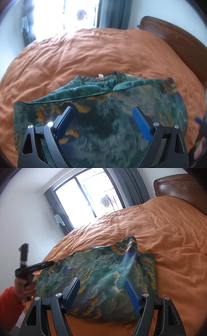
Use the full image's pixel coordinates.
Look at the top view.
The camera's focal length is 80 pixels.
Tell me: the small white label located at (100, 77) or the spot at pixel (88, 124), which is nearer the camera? spot at pixel (88, 124)
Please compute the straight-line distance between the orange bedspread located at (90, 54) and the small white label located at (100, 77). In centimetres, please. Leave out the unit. 18.3
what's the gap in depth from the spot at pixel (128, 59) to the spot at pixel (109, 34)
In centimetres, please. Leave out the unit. 41.9
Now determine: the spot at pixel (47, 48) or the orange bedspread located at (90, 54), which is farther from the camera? spot at pixel (47, 48)
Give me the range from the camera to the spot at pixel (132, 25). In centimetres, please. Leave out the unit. 155.0
